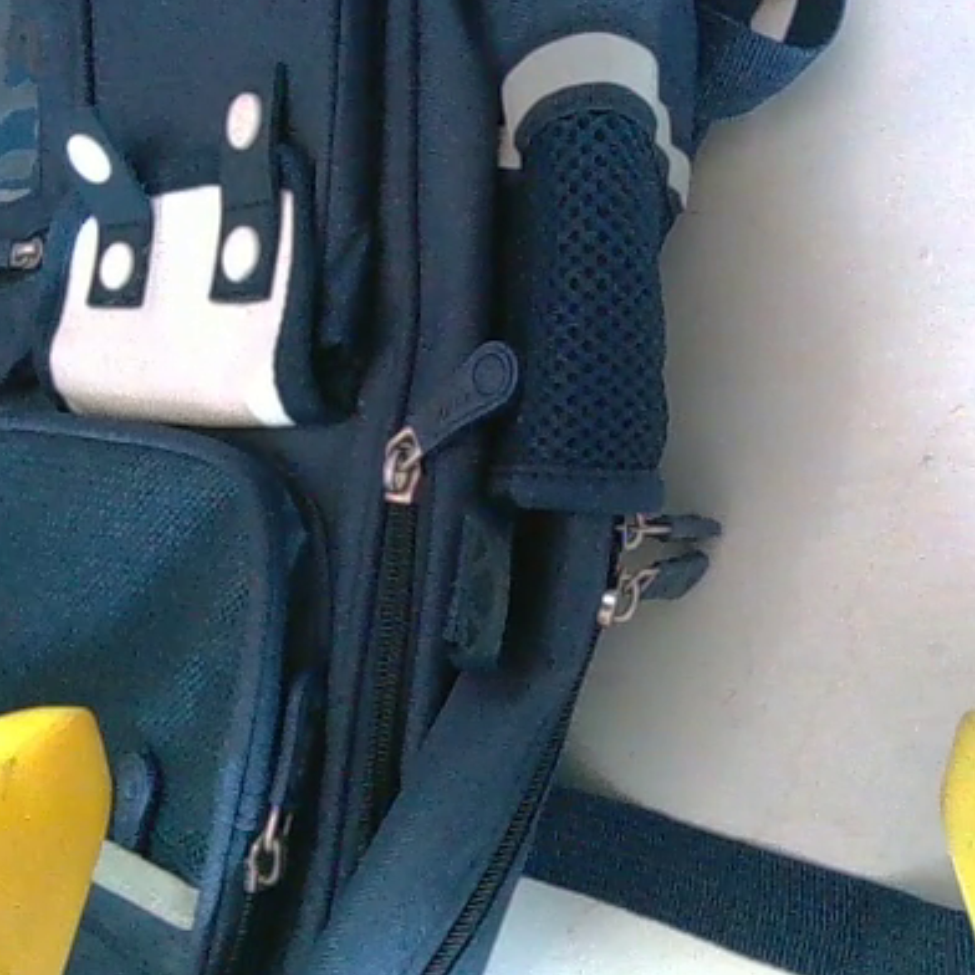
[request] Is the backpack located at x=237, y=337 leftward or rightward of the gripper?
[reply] left
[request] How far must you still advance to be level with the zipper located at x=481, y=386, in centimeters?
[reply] ~11.3 centimeters
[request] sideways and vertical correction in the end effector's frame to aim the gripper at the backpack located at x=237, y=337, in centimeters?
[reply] 7.2 centimeters to the left, 2.0 centimeters down
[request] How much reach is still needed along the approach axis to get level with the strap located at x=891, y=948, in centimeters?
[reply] ~6.5 centimeters
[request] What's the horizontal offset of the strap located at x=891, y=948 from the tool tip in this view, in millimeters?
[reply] 79 millimeters to the right
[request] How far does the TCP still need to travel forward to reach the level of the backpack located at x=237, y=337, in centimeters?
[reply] ~15.8 centimeters
